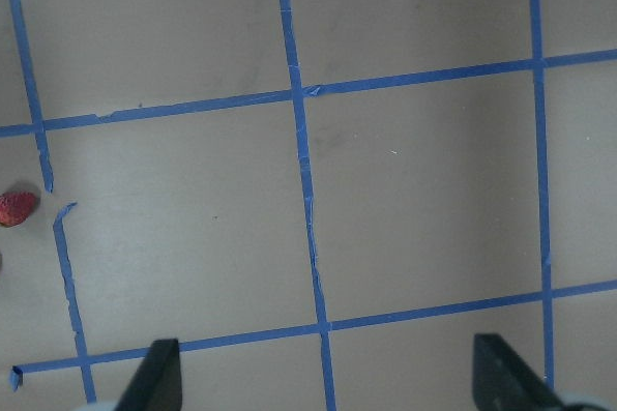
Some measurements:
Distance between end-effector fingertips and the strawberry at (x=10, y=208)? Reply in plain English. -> approx 37.8 centimeters
